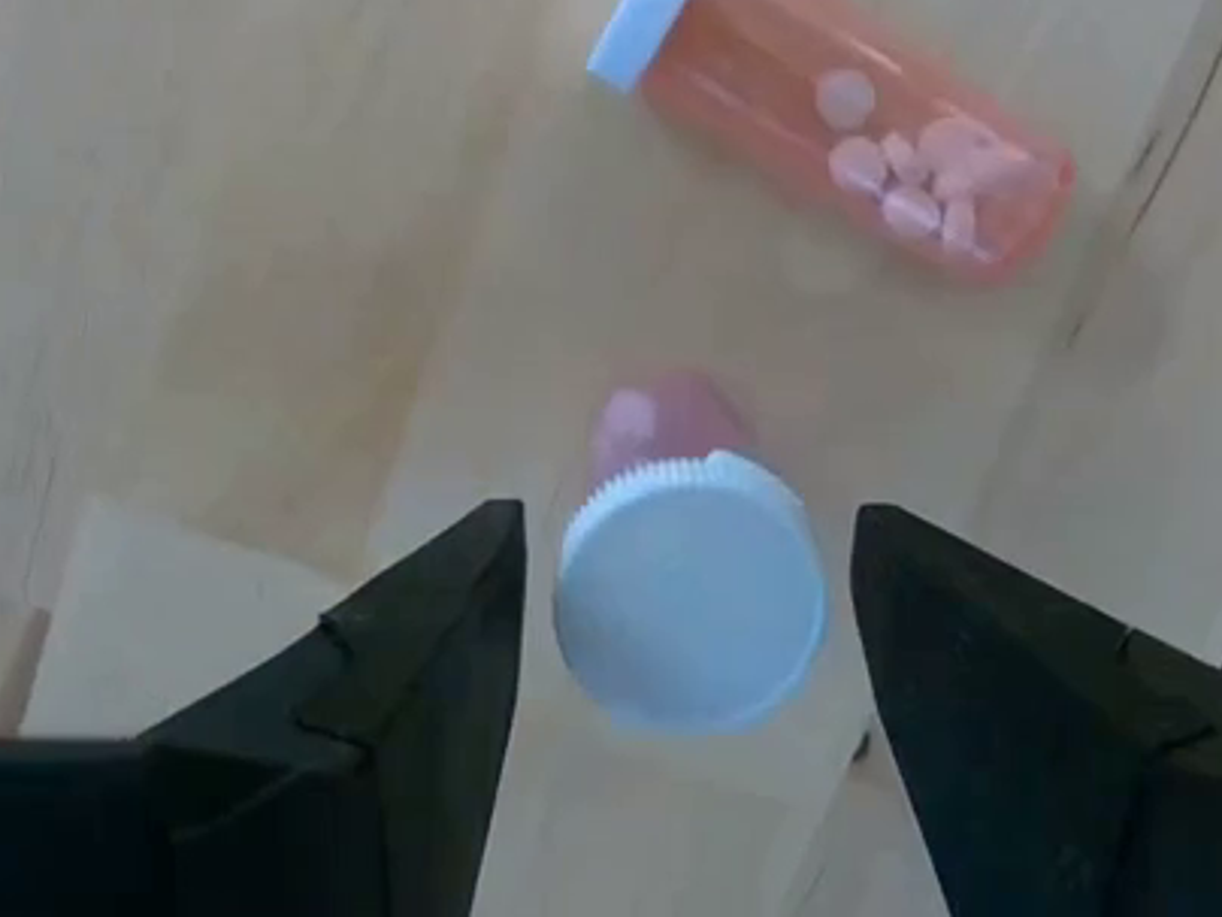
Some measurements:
Is the white cap at (688, 570) small enough across to fit between gripper fingers set to 4 cm? Write 1 for yes and 0 for no.
1
To land on the orange bottle, should the white cap at (688, 570) move up or down on screen?
up
Using the white cap at (688, 570) as the baseline, is the orange bottle closer to the camera or farther from it?
farther
